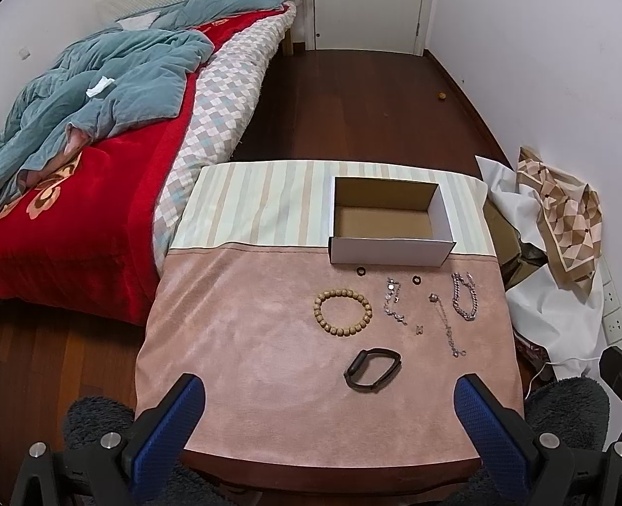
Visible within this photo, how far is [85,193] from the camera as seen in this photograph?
503mm

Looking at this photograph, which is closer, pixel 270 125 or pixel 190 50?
pixel 190 50

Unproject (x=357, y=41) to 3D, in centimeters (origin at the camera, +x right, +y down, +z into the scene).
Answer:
(32.2, -164.3, 190.4)

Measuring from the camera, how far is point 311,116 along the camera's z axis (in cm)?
141.3

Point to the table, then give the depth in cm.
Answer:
(276,427), 33.0 cm

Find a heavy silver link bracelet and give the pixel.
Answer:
[465, 296]

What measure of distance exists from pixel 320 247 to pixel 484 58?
4.904 feet

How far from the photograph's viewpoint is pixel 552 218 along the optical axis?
738 mm

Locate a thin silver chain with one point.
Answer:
(393, 304)

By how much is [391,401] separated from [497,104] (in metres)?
1.438

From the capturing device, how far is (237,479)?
312 millimetres

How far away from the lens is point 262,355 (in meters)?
0.383

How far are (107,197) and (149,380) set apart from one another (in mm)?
358

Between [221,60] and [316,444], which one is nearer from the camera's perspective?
[316,444]

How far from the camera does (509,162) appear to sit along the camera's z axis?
1115 millimetres

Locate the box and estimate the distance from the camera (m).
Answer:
(392, 248), 0.411 m

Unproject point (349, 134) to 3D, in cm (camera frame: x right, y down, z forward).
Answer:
(16.9, -54.7, 132.0)

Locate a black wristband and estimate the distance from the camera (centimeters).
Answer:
(373, 368), 36.7 centimeters

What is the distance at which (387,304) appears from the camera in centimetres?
41.3

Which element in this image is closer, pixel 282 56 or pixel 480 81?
pixel 480 81

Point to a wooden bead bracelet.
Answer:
(341, 311)

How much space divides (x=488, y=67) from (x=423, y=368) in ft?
5.039

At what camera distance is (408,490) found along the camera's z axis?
0.926 feet
